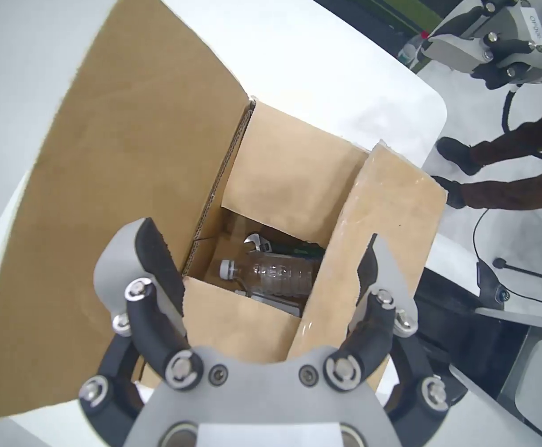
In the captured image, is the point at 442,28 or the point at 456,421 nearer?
the point at 442,28

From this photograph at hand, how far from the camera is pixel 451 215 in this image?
1088 mm

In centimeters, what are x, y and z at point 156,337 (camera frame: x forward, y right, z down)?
(6.3, -3.6, 3.6)

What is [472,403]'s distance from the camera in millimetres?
1022

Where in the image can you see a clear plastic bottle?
[281, 275]

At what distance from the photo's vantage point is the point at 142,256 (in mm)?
84

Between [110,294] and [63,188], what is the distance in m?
0.079

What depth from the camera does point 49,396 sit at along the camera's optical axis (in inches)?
5.22

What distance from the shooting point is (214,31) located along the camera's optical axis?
36.5 cm

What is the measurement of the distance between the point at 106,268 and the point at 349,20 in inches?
50.39

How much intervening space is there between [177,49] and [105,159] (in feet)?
0.291

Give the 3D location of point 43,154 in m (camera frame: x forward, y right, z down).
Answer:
(0.096, -0.114, -0.035)

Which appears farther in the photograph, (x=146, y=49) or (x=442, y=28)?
(x=442, y=28)

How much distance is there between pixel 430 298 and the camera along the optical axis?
687mm

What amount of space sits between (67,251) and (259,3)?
0.510 metres

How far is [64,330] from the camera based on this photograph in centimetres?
13.3

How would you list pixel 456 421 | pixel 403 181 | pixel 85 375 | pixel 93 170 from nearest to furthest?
pixel 93 170 → pixel 85 375 → pixel 403 181 → pixel 456 421

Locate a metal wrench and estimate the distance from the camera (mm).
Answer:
[257, 243], 348 mm

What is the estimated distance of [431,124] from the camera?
1.351 feet
